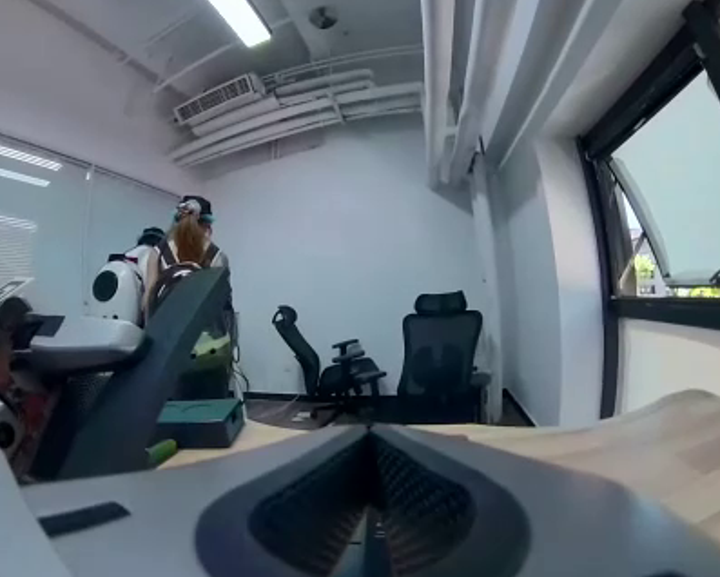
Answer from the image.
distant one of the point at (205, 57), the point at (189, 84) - the point at (189, 84)
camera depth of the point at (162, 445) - 45.8 centimetres
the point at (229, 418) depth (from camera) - 54.4 centimetres
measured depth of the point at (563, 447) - 37.4 centimetres
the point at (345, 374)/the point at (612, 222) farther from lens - the point at (345, 374)
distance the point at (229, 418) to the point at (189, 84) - 325.5 centimetres
